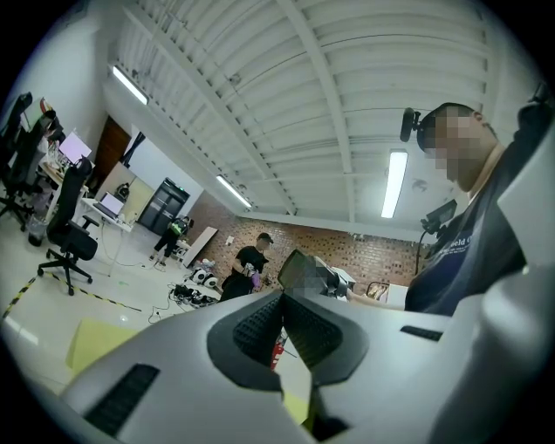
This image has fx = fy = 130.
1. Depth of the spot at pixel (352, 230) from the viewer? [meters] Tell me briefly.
Around 2.59 meters.
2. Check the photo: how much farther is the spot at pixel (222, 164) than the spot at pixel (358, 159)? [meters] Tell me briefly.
Close to 1.44 meters.
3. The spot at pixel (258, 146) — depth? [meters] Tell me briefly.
Close to 2.21 meters.
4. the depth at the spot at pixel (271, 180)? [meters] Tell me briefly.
Roughly 2.55 meters.
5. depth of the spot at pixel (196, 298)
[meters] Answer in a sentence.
That's 2.14 meters.
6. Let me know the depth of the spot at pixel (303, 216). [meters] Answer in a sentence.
I'd say 3.44 meters.
